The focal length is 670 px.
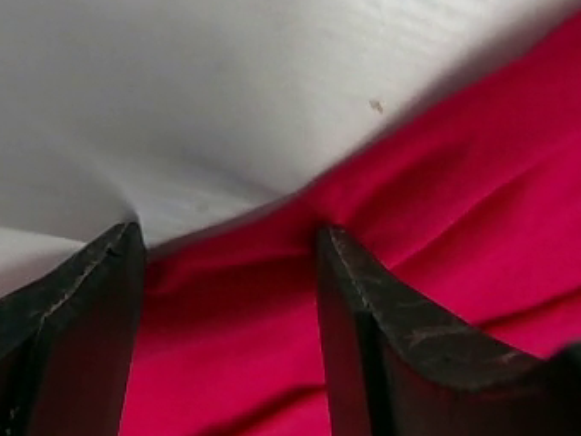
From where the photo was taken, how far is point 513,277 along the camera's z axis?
161mm

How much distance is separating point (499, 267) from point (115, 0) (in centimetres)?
10.3

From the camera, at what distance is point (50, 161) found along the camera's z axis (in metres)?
0.130

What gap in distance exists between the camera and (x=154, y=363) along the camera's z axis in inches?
6.65

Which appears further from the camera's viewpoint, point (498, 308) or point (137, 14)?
point (498, 308)

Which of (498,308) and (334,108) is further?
(498,308)

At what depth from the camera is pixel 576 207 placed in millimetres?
146

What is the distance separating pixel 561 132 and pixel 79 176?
0.095 meters

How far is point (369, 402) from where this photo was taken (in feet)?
0.276

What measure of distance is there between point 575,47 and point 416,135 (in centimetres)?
3.3

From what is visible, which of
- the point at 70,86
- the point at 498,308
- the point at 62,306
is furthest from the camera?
the point at 498,308

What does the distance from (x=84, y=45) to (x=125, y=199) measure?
0.127ft

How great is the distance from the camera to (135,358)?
16.6cm

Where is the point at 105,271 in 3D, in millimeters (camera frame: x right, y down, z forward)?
(-32, 9, 116)

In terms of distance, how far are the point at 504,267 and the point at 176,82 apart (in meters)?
0.087

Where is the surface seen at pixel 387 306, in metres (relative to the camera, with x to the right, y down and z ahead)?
(0.013, 0.012, 0.097)

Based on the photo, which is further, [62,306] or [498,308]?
[498,308]

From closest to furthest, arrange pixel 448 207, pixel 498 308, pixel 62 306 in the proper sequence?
pixel 62 306 → pixel 448 207 → pixel 498 308

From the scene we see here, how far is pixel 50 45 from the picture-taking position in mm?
111

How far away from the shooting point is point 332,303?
122 mm

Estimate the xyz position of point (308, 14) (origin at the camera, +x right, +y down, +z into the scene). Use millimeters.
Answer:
(3, -35, 115)

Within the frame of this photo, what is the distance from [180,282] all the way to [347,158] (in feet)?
0.161

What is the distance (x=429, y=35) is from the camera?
0.401 feet
